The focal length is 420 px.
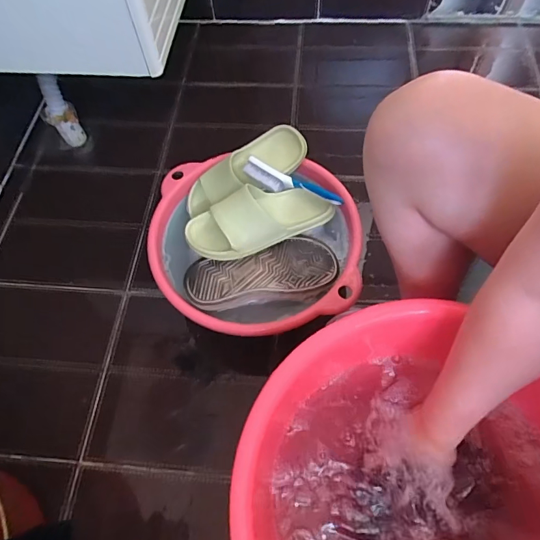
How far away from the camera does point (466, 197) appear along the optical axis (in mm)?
379

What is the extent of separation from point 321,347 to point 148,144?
798 mm

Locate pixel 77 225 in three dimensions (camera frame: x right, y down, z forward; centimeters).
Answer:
(-41.0, -9.5, 88.4)

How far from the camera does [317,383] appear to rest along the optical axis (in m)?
0.517

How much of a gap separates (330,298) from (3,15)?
574mm

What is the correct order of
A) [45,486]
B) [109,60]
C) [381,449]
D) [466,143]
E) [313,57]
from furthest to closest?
[313,57] → [45,486] → [109,60] → [381,449] → [466,143]

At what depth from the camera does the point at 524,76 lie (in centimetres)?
106.6

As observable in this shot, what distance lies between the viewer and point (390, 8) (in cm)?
112.4

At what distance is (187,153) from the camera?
1.034 metres

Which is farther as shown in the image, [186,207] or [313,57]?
[313,57]

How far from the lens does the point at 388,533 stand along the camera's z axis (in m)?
0.451

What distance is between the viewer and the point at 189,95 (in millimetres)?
1031

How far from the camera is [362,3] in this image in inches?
43.79

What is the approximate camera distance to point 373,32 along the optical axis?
1160mm

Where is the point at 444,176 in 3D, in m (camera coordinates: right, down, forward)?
(0.158, -0.085, 0.373)

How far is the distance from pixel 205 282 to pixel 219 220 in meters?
0.101

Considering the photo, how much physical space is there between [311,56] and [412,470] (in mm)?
1006

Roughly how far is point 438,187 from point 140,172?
741mm

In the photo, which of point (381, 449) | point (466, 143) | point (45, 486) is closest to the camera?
point (466, 143)

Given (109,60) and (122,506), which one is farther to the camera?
(122,506)

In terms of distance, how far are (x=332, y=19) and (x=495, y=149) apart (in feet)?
3.320

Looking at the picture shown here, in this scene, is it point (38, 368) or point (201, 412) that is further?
point (201, 412)

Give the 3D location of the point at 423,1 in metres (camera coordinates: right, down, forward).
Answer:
(0.421, -0.734, 1.113)
